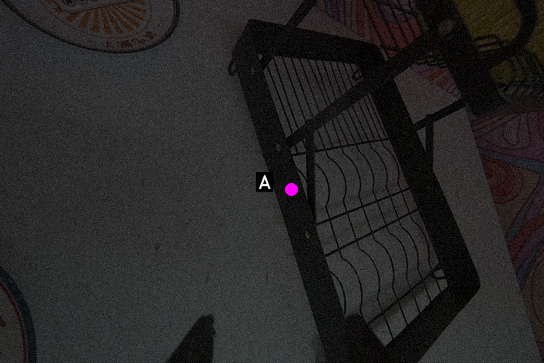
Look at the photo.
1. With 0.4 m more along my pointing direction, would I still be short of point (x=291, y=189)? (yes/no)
no
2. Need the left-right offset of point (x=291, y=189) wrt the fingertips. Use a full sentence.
The left-right offset of point (x=291, y=189) with respect to the end effector is 0.016 m right.
